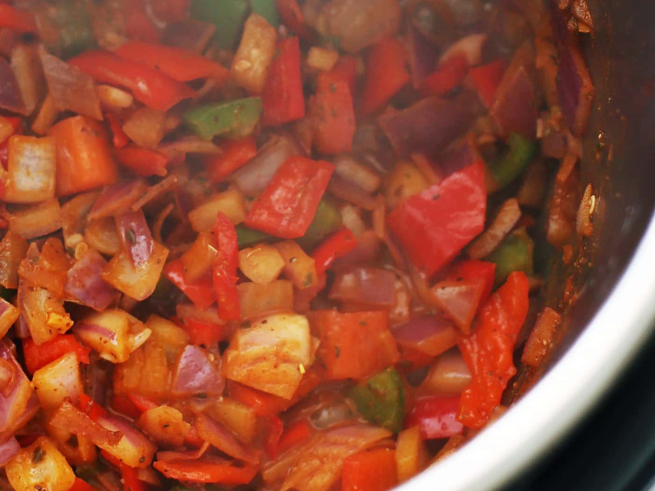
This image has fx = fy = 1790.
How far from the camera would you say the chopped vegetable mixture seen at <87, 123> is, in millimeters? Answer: approx. 391mm
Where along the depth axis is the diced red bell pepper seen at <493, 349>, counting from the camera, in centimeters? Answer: approx. 36.1cm
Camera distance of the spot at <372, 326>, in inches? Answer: approx. 14.7in
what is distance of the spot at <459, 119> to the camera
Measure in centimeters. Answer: approx. 39.1cm
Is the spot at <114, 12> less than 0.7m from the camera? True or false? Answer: true
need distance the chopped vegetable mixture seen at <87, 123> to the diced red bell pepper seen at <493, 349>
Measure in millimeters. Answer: approx. 99mm
